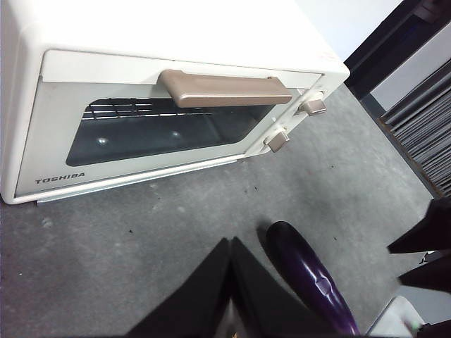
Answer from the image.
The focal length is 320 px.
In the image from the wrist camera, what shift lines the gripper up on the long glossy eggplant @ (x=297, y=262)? right: 3.3 inches and down: 7.4 inches
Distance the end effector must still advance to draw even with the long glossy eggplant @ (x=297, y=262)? 9.5 inches
